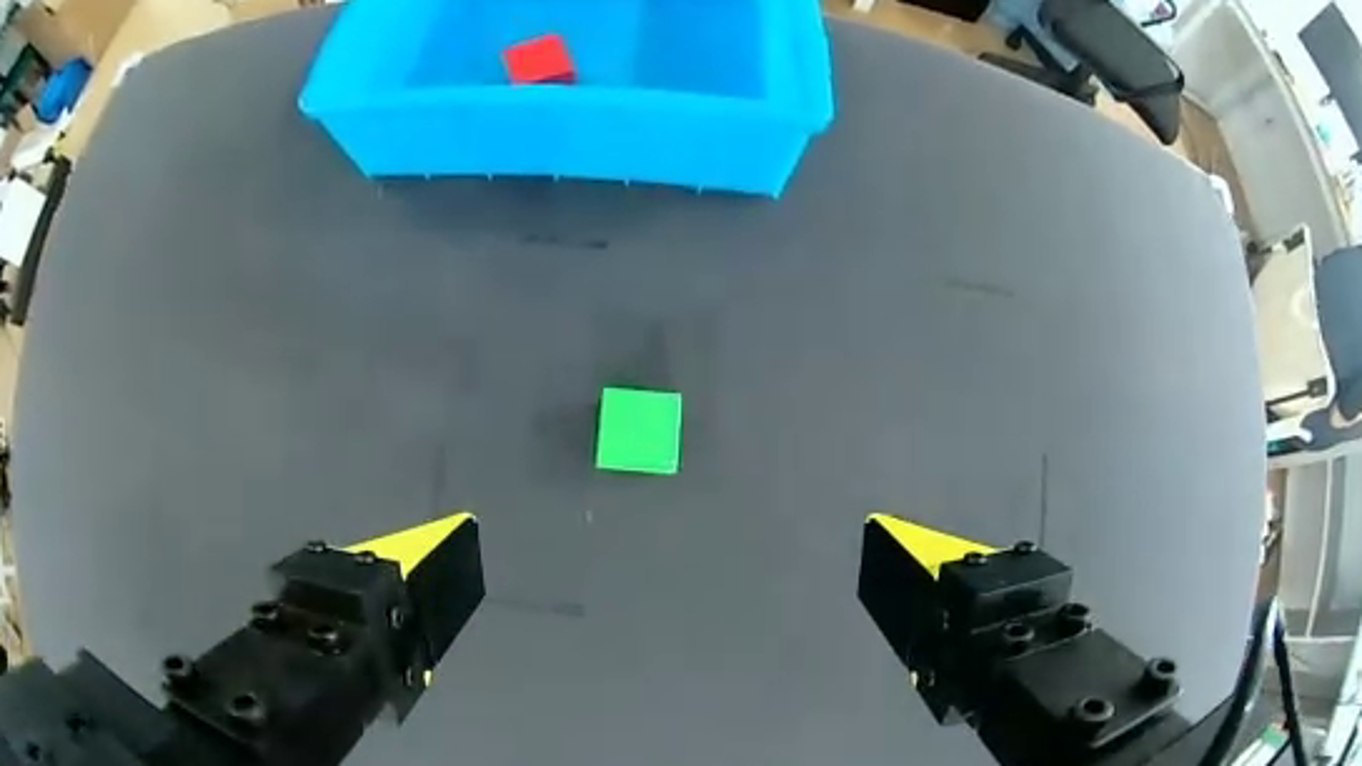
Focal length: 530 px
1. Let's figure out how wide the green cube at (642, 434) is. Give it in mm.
About 30 mm
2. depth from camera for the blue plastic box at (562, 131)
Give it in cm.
About 20.0 cm
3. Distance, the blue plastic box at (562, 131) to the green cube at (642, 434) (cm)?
About 12.4 cm
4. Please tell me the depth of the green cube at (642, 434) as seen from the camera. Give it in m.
About 0.187 m
